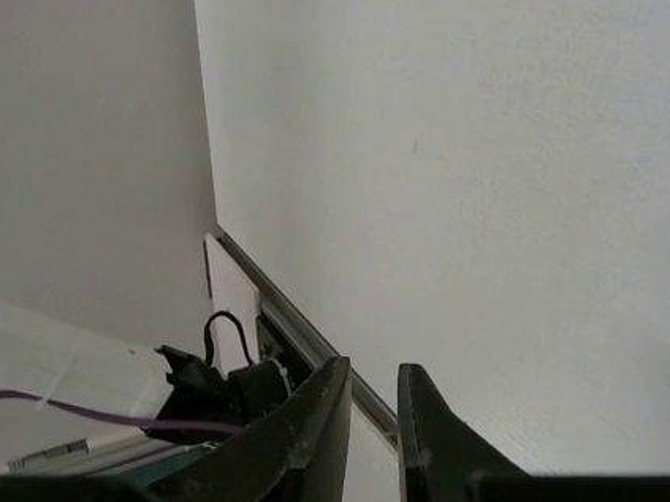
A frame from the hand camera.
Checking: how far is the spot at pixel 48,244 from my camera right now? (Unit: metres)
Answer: 0.822
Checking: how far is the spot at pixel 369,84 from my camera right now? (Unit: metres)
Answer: 0.406
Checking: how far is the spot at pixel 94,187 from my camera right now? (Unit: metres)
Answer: 0.813
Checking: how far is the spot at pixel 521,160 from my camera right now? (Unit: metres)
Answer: 0.286
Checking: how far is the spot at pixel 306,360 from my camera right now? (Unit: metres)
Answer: 0.609
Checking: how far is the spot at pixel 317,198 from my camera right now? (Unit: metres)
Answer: 0.517
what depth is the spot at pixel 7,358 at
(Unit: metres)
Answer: 0.493
